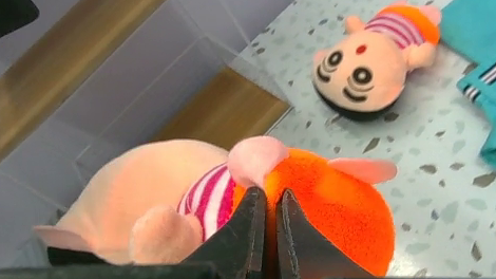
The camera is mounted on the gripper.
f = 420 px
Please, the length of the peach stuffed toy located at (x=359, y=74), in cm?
17.2 cm
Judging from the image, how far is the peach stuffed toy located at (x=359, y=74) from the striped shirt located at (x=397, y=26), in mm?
90 mm
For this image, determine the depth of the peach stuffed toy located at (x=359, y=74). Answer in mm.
478 mm
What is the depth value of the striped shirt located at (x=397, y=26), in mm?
510 mm
